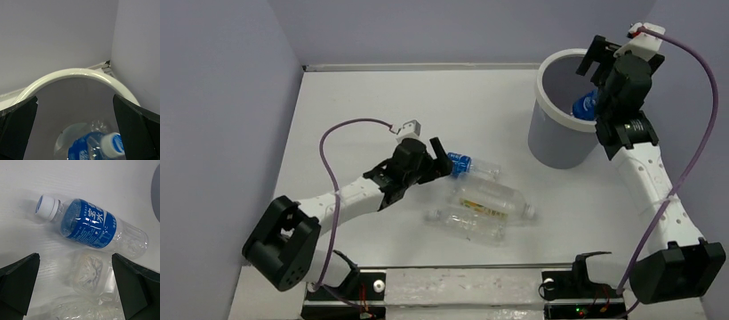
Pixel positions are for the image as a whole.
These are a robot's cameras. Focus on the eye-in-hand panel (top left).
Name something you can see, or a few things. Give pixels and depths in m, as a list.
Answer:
- bin (72, 72): 0.297 m

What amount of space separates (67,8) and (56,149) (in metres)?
0.45

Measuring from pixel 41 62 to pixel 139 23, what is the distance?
381 millimetres

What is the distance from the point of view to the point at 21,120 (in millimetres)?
108

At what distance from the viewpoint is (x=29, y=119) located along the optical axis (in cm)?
12.6

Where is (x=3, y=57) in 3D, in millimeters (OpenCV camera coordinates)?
(-274, -80, 466)

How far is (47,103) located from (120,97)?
21.9 cm

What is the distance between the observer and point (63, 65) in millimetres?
596

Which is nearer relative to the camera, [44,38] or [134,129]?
[134,129]

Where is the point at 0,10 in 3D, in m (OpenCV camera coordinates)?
(-0.221, -0.194, 0.365)

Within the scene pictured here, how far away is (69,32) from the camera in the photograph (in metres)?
0.49

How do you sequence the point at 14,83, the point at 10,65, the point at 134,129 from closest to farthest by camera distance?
the point at 134,129
the point at 10,65
the point at 14,83

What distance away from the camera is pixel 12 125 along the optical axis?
9.5cm

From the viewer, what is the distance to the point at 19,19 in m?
0.40

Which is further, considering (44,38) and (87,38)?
(87,38)

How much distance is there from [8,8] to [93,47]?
1.133ft

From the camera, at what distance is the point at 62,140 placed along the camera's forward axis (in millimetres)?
430

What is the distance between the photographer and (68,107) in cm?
36.7
